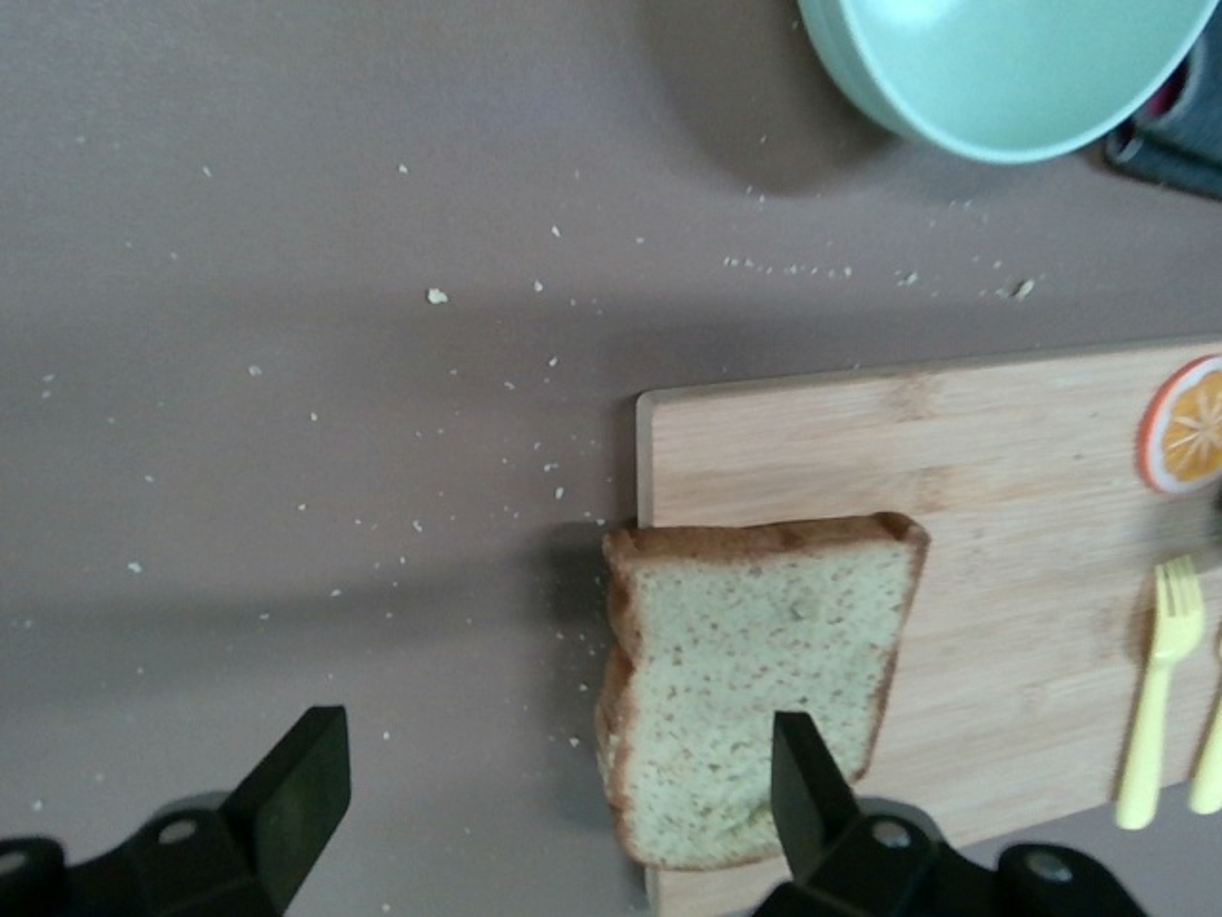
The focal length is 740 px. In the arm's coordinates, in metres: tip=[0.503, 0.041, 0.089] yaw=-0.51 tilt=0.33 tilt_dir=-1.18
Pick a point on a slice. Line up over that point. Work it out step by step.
Slice: at (739, 625)
Spot straight below the gripper: (507, 552)
Error right in the picture ~ 0.072 m
Error up in the picture ~ -0.023 m
Picture right, in the arm's axes = (cos(yaw), sin(yaw)) = (cos(-0.51), sin(-0.51)) = (0.873, -0.488)
Picture up, in the arm's axes = (-sin(yaw), cos(yaw)) = (0.488, 0.873)
Move = error right * picture right + error up * picture up = 0.072 * (0.873, -0.488) + (-0.023) * (0.488, 0.873) = (0.052, -0.055) m
Target = tip + move = (0.503, 0.041) + (0.052, -0.055) = (0.555, -0.014) m
Length of the move = sqrt(0.052**2 + (-0.055)**2) = 0.076 m
Lined up already (within 0.02 m)? 0.076 >= 0.02, so no
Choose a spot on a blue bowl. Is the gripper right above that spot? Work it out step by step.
Blue bowl: at (999, 81)
Spot straight below the gripper: (507, 552)
Error right in the picture ~ 0.148 m
Error up in the picture ~ 0.146 m
Picture right, in the arm's axes = (cos(yaw), sin(yaw)) = (cos(-0.51), sin(-0.51)) = (0.873, -0.488)
Picture up, in the arm's axes = (-sin(yaw), cos(yaw)) = (0.488, 0.873)
Move = error right * picture right + error up * picture up = 0.148 * (0.873, -0.488) + 0.146 * (0.488, 0.873) = (0.200, 0.055) m
Target = tip + move = (0.503, 0.041) + (0.200, 0.055) = (0.703, 0.096) m
Length of the move = sqrt(0.200**2 + 0.055**2) = 0.207 m
Lined up (within 0.02 m)? 0.207 >= 0.02, so no
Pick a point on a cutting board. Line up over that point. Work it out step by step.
Cutting board: at (1007, 453)
Spot straight below the gripper: (507, 552)
Error right in the picture ~ 0.187 m
Error up in the picture ~ 0.022 m
Picture right, in the arm's axes = (cos(yaw), sin(yaw)) = (cos(-0.51), sin(-0.51)) = (0.873, -0.488)
Picture up, in the arm's axes = (-sin(yaw), cos(yaw)) = (0.488, 0.873)
Move = error right * picture right + error up * picture up = 0.187 * (0.873, -0.488) + 0.022 * (0.488, 0.873) = (0.174, -0.072) m
Target = tip + move = (0.503, 0.041) + (0.174, -0.072) = (0.677, -0.031) m
Length of the move = sqrt(0.174**2 + (-0.072)**2) = 0.188 m
Lined up already (within 0.02 m)? 0.188 >= 0.02, so no
